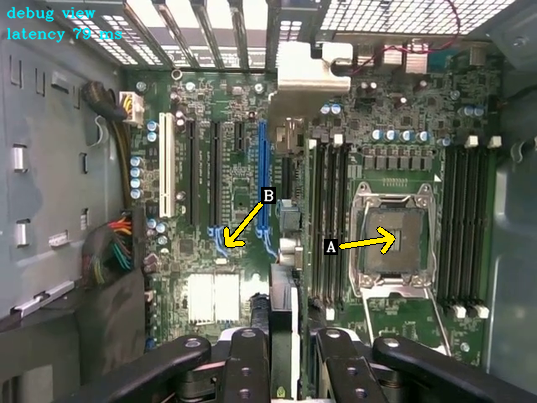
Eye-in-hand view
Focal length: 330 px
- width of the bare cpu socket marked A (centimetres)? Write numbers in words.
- five centimetres
